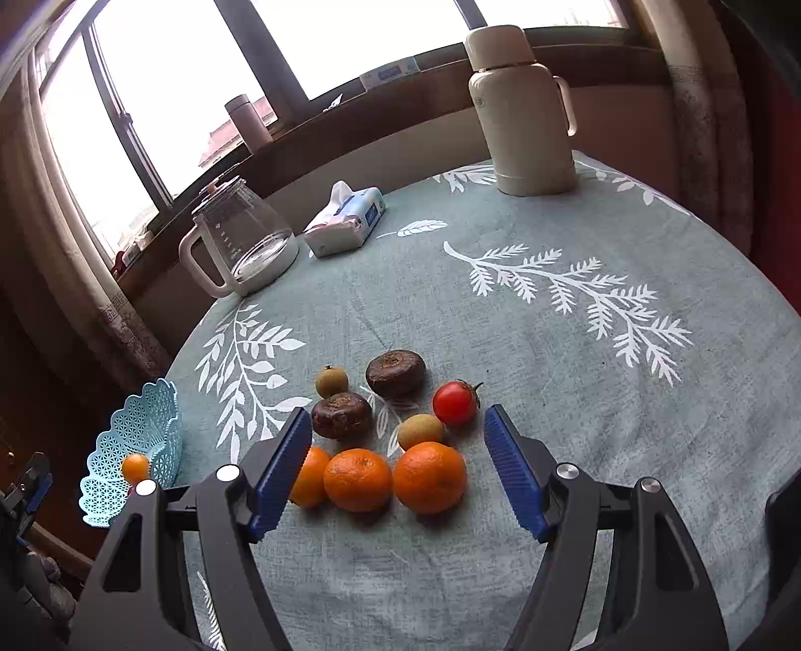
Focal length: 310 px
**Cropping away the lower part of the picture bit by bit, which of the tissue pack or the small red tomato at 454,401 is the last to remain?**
The tissue pack

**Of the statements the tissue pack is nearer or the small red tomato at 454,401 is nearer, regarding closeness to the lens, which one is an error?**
The tissue pack is nearer

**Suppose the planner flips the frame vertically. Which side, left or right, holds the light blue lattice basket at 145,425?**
Left

